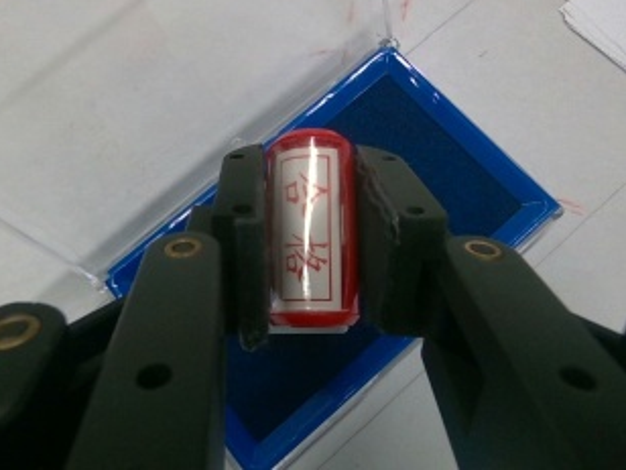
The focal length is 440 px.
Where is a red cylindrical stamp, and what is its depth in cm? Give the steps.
Position in the image: (309, 157)
Opposite edges: (309, 129), (315, 326)
Size in pixels = √((315 − 309)² + (326 − 129)²) = 197 px
Real size ≈ 4.7 cm
Distance = focal length × real size / size in pixels = 440 × 4.7 / 197 = 10.5 cm
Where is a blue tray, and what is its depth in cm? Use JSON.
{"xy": [295, 381], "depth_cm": 14.0}
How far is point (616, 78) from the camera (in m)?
0.17
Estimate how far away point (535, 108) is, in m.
0.17
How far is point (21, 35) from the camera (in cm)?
19.0
